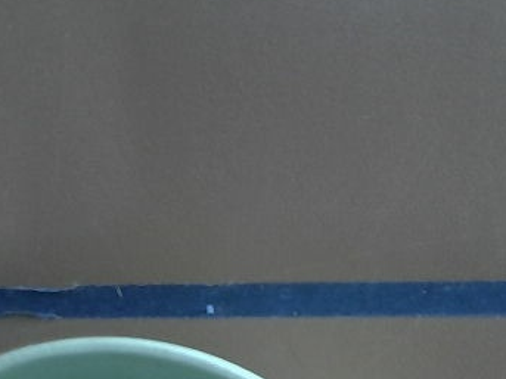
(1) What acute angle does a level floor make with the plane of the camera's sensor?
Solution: 8 deg
